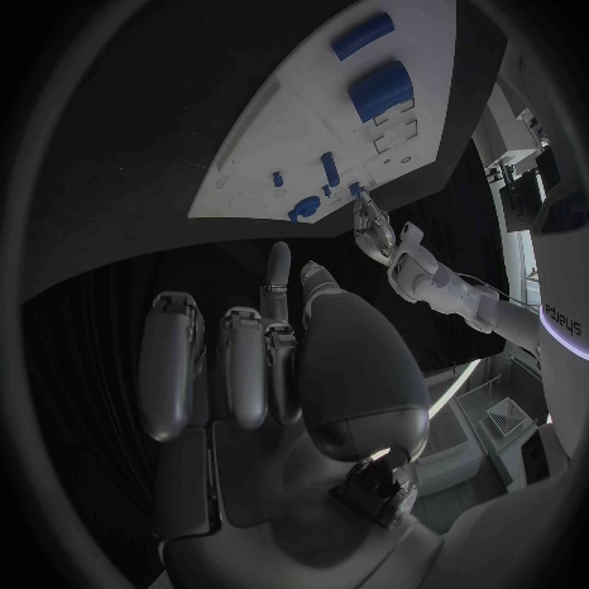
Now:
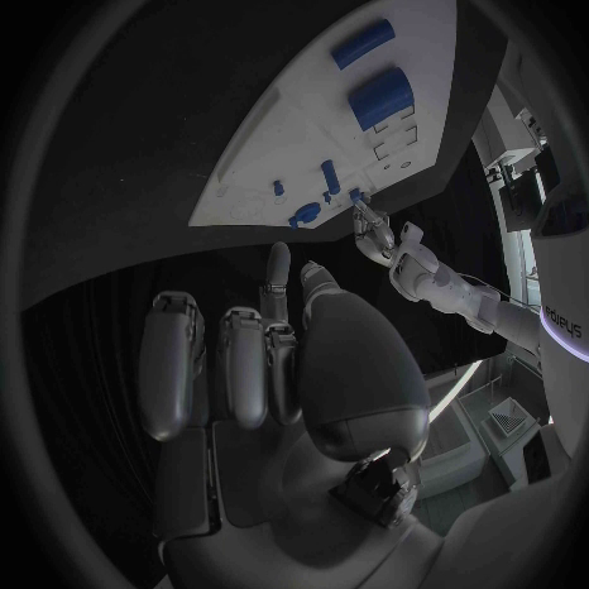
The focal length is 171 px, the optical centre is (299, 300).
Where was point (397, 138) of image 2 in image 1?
[397, 131]
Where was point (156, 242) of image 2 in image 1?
[155, 233]
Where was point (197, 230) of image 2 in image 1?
[197, 222]
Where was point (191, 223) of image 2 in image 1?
[190, 214]
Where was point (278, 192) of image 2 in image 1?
[278, 184]
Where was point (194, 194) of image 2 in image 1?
[193, 184]
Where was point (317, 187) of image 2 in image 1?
[317, 180]
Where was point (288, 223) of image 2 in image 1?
[288, 216]
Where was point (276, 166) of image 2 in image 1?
[276, 157]
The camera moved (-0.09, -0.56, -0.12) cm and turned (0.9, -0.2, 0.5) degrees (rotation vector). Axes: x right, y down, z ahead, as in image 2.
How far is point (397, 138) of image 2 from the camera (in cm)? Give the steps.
In image 1: (397, 131)
Lens distortion: too large to triangulate
Depth by eye ≈ 16.4 cm
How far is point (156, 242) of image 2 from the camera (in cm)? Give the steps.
In image 1: (155, 233)
Lens distortion: too large to triangulate
Depth by eye ≈ 21.8 cm
